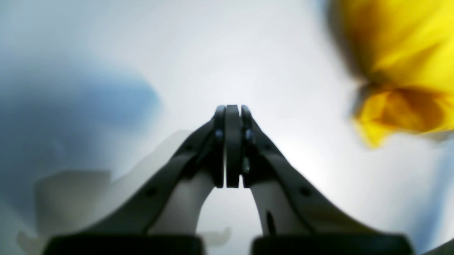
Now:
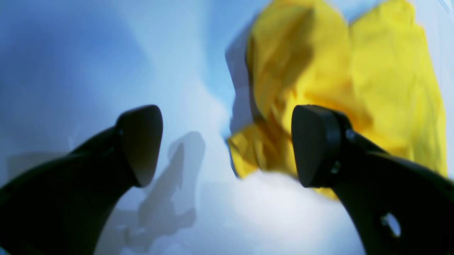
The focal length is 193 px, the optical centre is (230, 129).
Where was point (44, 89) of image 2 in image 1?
out of view
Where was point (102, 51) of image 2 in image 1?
out of view
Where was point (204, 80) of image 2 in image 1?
out of view
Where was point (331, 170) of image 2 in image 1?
on the gripper
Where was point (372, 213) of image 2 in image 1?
on the gripper
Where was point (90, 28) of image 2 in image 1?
out of view
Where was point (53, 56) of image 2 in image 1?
out of view
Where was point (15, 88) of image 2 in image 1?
out of view
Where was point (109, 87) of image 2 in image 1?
out of view
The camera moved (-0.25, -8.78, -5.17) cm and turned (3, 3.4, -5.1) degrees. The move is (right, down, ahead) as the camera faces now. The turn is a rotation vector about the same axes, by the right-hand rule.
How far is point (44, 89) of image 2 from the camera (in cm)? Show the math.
In image 1: out of view, so can't triangulate
Estimated depth ≈ 16.1 cm
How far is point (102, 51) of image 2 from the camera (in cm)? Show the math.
In image 1: out of view, so can't triangulate
Estimated depth ≈ 17.3 cm
